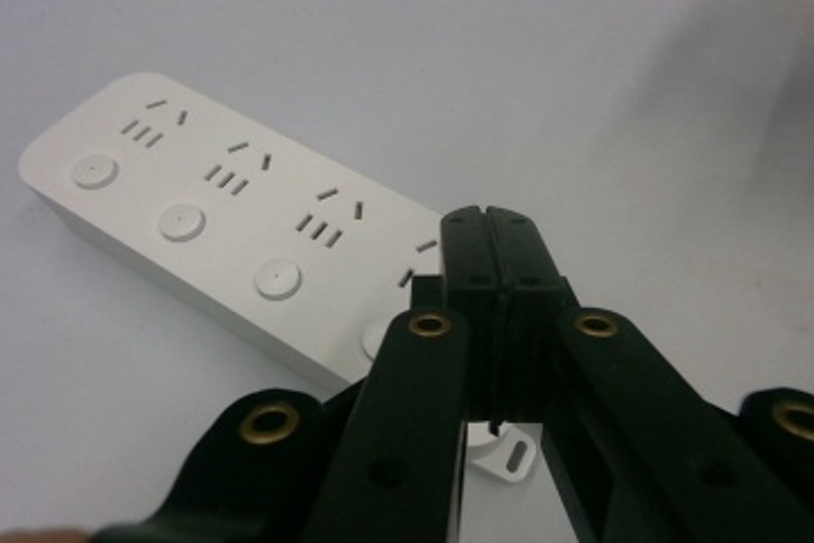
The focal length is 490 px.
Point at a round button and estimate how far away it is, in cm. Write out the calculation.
Location: (182, 218)
Edges: (159, 222), (204, 222)
Size in pixels = 204 - 159 = 45 px
Physical size: about 1.5 cm
Distance from the camera = focal length * physical size / size in pixels = 490 * 1.5 / 45 = 16.3 cm
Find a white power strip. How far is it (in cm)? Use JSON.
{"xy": [265, 231], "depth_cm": 17.1}
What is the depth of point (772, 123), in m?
0.25
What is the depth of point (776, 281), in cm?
20.7
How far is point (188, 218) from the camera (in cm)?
17.0
